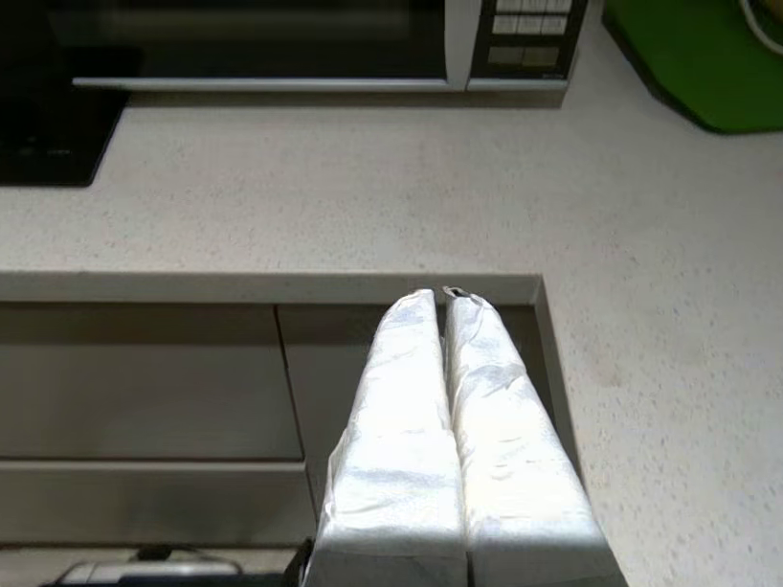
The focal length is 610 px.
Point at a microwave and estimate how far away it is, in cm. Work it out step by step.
Location: (302, 43)
Endpoints: (60, 45), (575, 45)
Apparent span = 575 - 60 = 515 px
Real span ~ 47.0 cm
Distance from the camera = focal length * real span / apparent span = 610 * 47.0 / 515 = 55.7 cm
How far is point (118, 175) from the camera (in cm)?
56.6
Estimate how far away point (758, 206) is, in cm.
54.0
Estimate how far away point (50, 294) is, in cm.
50.9
